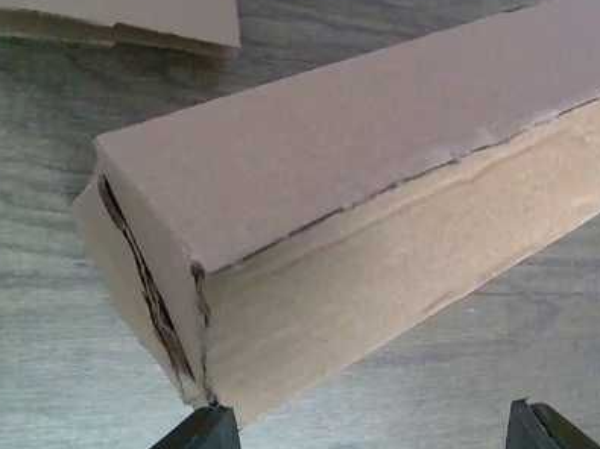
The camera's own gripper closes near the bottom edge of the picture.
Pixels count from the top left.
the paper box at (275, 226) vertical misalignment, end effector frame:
Up by 0.03 m
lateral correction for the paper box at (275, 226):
Left
